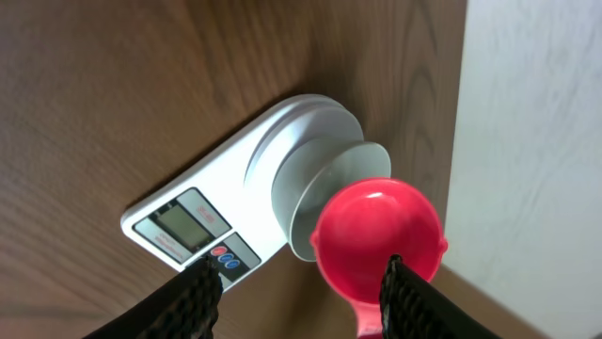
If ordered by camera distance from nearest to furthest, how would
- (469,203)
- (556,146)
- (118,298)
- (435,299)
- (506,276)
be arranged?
(435,299), (118,298), (556,146), (469,203), (506,276)

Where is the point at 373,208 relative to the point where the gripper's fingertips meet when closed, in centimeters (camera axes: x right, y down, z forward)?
(3.8, -1.3, 6.9)

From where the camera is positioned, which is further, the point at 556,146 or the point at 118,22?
the point at 556,146

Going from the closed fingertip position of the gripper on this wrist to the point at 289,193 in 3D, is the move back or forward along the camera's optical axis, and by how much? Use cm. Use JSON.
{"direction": "forward", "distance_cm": 13.9}

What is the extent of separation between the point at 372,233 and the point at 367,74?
21.9 centimetres

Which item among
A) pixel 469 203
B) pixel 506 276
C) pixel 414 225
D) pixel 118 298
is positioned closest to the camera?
pixel 414 225

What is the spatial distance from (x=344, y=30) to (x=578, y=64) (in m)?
0.283

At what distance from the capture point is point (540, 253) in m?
0.600

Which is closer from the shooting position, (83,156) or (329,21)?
(83,156)

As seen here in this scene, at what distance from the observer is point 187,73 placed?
21.2 centimetres

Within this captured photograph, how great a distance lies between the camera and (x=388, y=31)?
322mm

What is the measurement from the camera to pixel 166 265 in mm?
280

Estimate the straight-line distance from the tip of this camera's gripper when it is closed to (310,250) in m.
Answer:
0.173

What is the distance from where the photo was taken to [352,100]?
337 mm

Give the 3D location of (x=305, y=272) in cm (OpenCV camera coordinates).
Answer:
(0.2, 15.3, 45.5)

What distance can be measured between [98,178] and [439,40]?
403 mm

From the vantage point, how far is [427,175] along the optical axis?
577 mm

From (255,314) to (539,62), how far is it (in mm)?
492

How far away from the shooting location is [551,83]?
37.9 centimetres

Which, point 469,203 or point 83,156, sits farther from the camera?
point 469,203

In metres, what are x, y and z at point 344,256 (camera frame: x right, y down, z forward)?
(0.022, 0.047, 0.165)

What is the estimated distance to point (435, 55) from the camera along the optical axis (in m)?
0.400

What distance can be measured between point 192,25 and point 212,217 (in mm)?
149

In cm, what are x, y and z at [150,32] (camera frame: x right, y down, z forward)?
(-9.4, -8.5, 18.7)

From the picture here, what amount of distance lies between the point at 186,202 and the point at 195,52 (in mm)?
112

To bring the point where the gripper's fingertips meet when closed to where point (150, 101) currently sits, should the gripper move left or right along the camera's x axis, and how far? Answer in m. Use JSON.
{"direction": "left", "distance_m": 0.103}

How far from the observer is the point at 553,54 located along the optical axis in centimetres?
35.7
